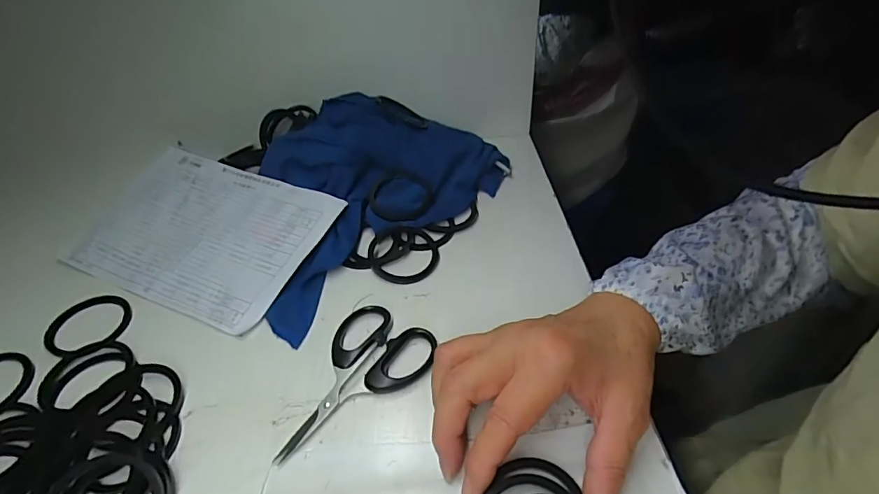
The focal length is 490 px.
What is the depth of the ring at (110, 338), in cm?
35.9
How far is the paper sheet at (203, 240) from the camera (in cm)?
41.8
